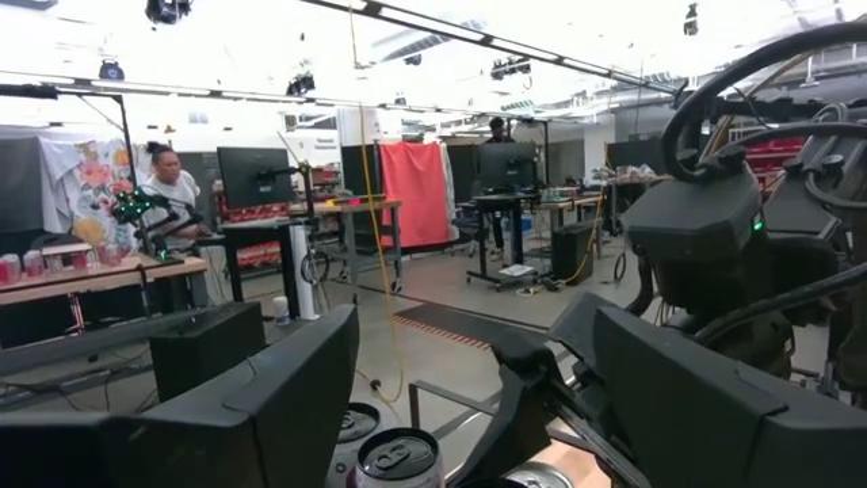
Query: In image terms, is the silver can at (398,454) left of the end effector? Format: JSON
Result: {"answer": true}
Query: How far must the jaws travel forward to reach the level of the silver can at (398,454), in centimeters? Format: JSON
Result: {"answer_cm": 12.5}
